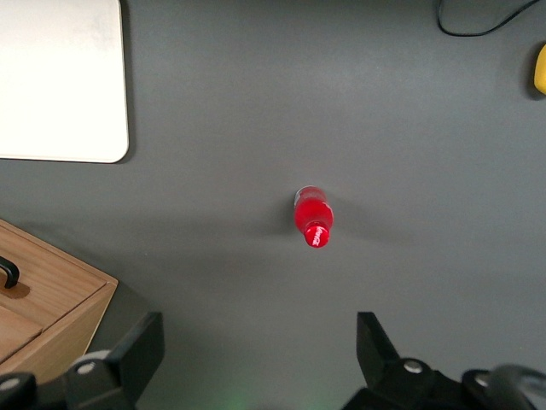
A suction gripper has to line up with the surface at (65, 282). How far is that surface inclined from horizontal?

about 88°

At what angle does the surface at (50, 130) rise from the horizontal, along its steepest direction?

about 1°

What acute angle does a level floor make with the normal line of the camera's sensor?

about 77°

